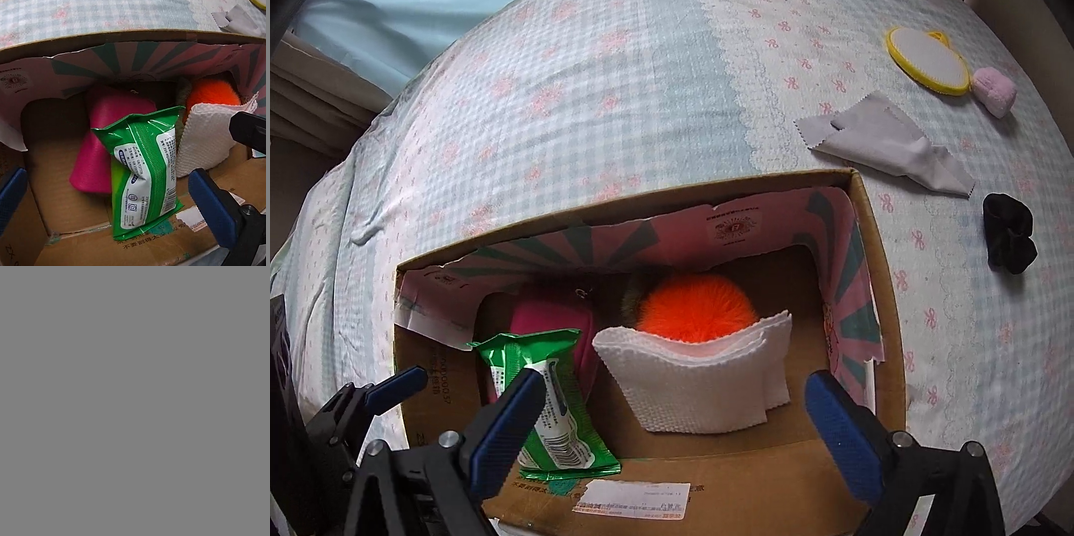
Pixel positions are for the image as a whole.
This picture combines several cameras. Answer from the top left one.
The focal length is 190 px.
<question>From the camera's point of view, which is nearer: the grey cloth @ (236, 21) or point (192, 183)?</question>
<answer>point (192, 183)</answer>
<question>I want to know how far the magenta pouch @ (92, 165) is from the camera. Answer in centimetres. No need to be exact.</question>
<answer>16 centimetres</answer>
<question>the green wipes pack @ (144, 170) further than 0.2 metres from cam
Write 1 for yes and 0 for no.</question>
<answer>0</answer>
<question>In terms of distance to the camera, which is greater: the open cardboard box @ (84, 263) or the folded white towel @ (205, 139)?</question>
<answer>the folded white towel</answer>
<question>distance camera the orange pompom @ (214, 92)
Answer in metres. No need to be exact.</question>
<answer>0.18 metres</answer>
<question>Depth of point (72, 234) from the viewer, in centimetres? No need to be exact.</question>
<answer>18 centimetres</answer>
